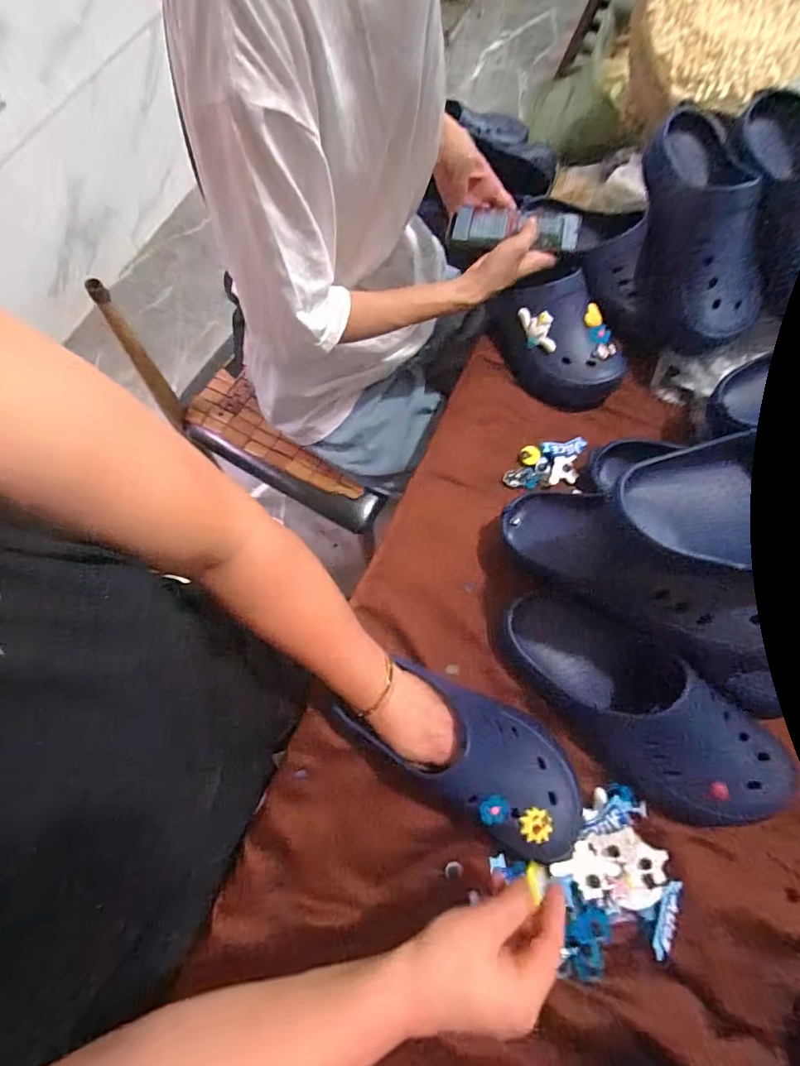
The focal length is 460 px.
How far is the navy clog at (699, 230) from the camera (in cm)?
54.0
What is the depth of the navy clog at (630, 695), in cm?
44.3
